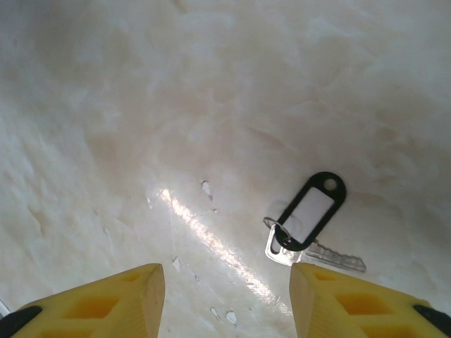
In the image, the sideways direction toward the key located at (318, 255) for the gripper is right.
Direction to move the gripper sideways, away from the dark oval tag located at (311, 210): left.
